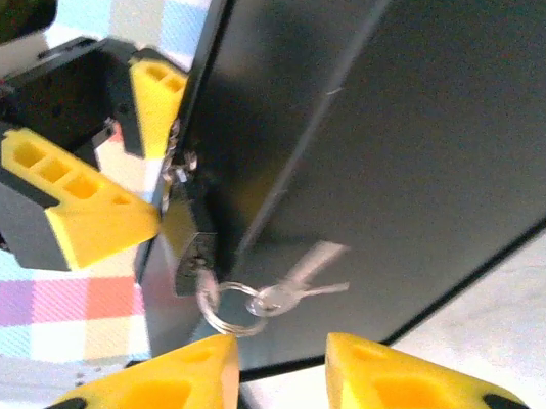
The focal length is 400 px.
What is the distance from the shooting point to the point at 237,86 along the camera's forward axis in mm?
133

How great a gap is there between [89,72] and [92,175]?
8.0 cm

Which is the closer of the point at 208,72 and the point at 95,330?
the point at 208,72

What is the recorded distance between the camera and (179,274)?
0.14 metres

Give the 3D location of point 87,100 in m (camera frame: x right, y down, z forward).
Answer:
(-0.099, -0.055, 0.212)

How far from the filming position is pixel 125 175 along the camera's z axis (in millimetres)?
742

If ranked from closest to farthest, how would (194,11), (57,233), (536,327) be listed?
(57,233) < (536,327) < (194,11)

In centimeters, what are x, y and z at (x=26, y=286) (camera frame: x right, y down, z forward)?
(-43.8, 14.6, 71.0)

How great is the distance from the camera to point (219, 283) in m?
0.14

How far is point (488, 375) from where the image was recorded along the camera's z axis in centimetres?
23.3

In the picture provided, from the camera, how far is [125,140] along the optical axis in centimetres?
23.9

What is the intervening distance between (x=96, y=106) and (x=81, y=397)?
0.620 ft

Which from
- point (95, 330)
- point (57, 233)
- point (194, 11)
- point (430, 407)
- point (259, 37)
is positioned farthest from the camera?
point (95, 330)

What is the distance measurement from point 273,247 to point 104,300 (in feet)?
2.45

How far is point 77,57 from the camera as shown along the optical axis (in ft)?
0.65

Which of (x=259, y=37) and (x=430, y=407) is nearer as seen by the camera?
(x=430, y=407)

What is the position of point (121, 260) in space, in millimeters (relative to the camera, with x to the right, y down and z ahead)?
(-295, 108, 780)

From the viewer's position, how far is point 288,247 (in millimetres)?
137

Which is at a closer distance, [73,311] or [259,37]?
[259,37]

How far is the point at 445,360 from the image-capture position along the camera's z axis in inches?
10.18

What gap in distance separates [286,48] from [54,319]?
0.80m

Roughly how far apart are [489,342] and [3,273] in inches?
29.37

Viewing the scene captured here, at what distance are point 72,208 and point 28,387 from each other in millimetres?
361
